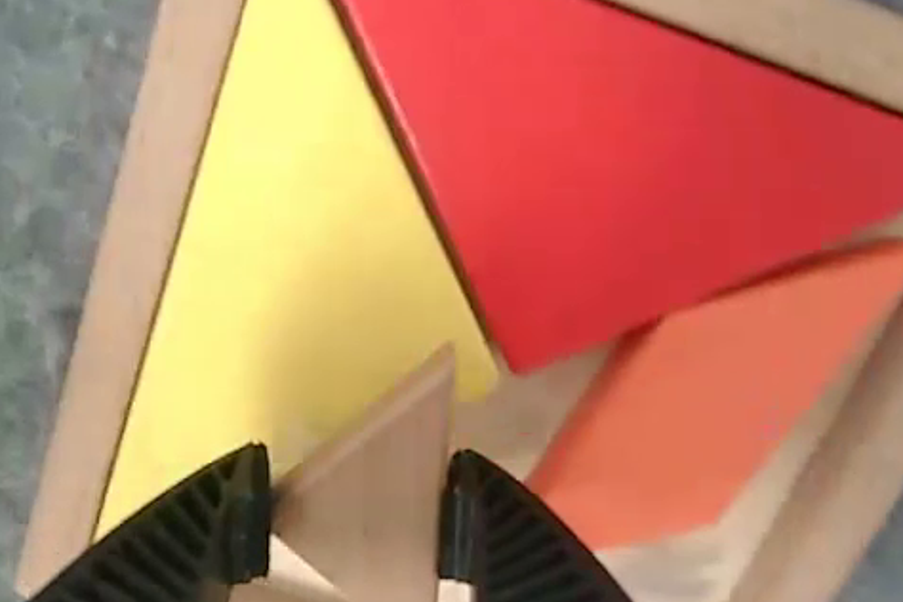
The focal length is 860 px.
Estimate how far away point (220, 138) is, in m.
0.126
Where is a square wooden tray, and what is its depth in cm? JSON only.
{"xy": [134, 265], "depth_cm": 13.3}
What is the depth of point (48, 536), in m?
0.144
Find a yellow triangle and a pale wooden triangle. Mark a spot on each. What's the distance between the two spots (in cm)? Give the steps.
Yellow triangle: at (279, 305), depth: about 13.2 cm
Pale wooden triangle: at (381, 534), depth: about 11.9 cm
Gap in the image plane: about 3.6 cm
Depth gap = 13.2 - 11.9 = 1.3 cm
Straight-line distance = sqrt(gap in the image plane^2 + depth gap^2) = sqrt(3.6^2 + 1.3^2) = 3.8 cm
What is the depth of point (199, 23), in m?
0.121
